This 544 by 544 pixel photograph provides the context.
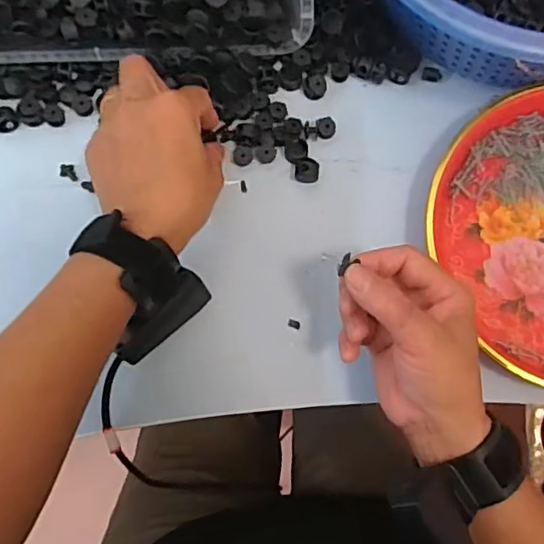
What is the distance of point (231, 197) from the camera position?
17.25 inches

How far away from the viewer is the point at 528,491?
32.6 centimetres

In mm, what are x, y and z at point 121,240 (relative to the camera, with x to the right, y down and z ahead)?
(-79, -16, 333)

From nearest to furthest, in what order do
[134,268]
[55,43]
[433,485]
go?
1. [433,485]
2. [134,268]
3. [55,43]

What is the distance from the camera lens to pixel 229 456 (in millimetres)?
601

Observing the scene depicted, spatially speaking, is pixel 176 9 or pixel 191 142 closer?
pixel 191 142

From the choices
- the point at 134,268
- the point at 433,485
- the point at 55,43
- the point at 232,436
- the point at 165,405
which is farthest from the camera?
the point at 232,436

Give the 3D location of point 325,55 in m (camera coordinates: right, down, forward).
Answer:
(0.042, -0.158, 0.449)

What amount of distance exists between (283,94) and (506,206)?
184 mm

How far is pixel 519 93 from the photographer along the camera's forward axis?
426 millimetres

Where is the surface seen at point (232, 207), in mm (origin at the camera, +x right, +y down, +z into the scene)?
(-26, -45, 437)

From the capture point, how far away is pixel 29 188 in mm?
441

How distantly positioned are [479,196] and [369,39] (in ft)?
0.467

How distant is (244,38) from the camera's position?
436mm

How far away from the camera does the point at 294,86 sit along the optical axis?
450 mm

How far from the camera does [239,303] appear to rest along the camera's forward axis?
1.372 ft

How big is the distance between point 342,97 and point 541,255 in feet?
0.619

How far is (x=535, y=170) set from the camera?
1.380 feet

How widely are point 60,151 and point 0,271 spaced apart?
0.093 metres

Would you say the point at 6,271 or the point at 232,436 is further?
the point at 232,436

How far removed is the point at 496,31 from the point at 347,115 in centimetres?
13.2

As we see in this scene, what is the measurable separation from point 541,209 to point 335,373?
7.60 inches

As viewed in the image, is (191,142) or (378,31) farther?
(378,31)
